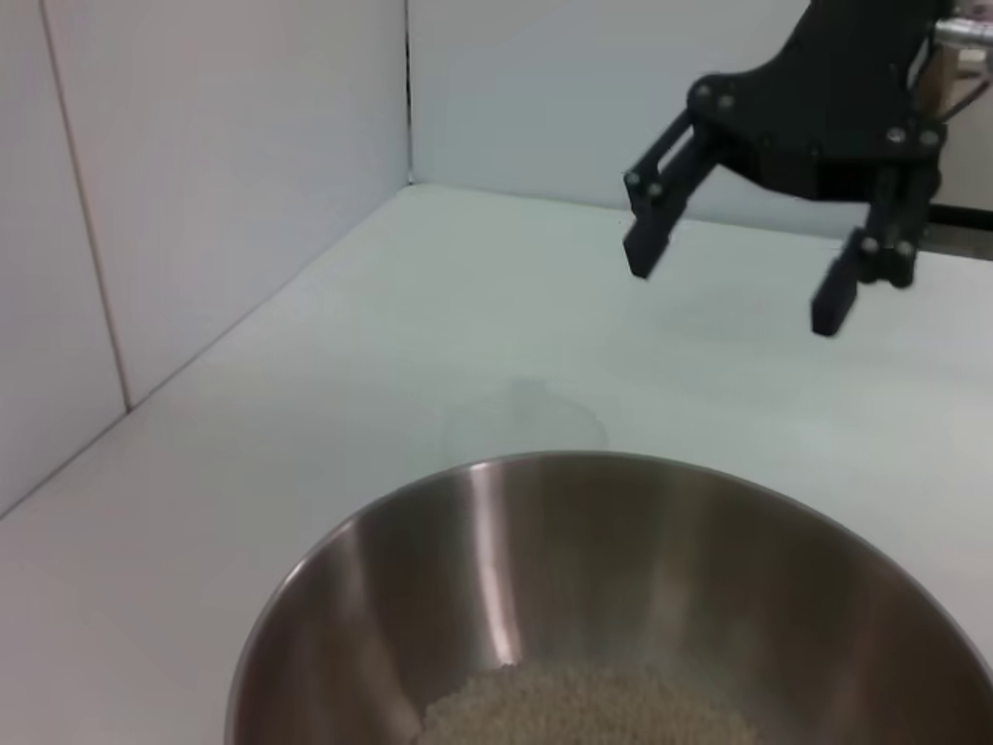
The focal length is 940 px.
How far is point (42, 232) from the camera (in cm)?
45.2
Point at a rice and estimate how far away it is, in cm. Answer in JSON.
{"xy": [590, 720], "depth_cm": 36.4}
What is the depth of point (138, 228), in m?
0.517
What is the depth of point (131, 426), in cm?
53.0
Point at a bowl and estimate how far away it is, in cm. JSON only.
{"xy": [621, 544], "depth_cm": 38.2}
